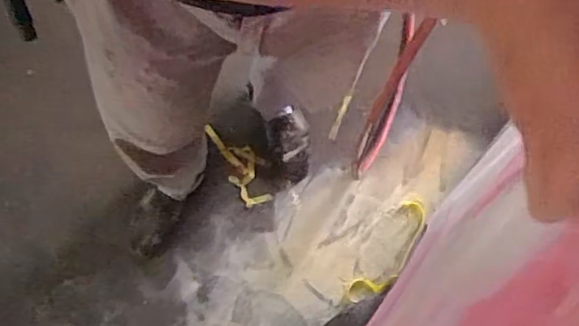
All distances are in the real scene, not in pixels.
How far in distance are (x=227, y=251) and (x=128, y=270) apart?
22.6cm

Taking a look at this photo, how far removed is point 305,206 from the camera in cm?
132.1

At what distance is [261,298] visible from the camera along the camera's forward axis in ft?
4.221

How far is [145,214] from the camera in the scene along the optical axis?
1.338m

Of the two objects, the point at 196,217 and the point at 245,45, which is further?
the point at 196,217

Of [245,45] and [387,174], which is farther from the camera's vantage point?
[387,174]

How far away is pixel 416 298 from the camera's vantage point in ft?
1.585

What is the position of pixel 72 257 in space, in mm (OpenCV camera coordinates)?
(-504, 219, 1321)

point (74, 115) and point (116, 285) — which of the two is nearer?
point (116, 285)

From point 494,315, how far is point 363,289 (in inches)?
37.03

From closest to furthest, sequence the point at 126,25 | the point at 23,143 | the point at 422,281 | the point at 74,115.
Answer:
the point at 422,281
the point at 126,25
the point at 23,143
the point at 74,115

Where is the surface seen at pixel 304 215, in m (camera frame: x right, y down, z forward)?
(0.036, 0.121, 1.320)

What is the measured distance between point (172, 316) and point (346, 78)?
0.729m

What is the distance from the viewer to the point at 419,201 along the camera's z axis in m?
1.344

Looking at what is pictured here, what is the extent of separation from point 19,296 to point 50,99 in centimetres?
45.2

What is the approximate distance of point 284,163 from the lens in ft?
4.455

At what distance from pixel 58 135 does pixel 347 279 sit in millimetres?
775

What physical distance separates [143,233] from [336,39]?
0.777 m

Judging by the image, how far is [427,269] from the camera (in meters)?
0.516

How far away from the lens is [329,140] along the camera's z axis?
137.9cm

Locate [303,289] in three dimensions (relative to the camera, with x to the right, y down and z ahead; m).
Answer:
(0.031, 0.288, 1.286)

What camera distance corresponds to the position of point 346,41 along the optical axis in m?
0.756

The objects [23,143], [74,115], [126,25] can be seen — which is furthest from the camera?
[74,115]
